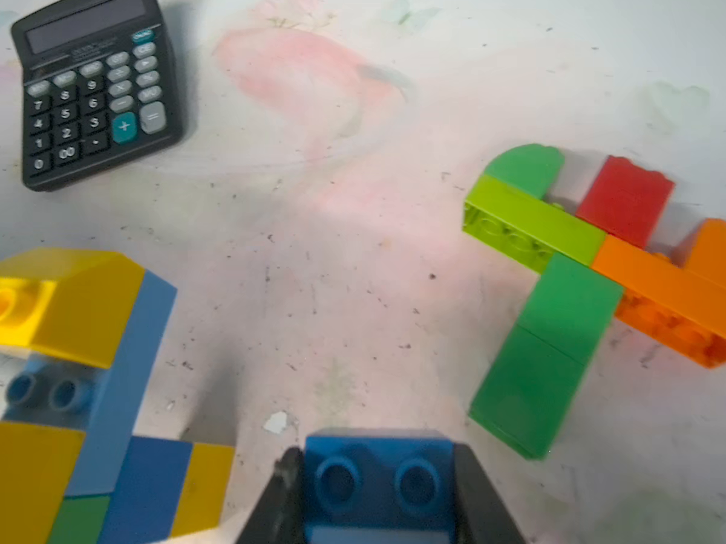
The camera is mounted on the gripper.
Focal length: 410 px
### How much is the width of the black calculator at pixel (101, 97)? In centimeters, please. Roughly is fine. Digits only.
12

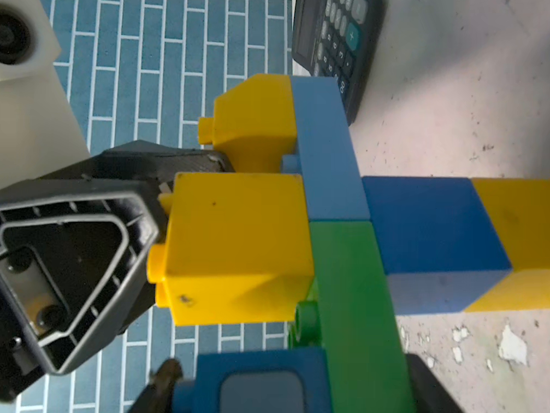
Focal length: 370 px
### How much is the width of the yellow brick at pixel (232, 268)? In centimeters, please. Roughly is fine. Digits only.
4

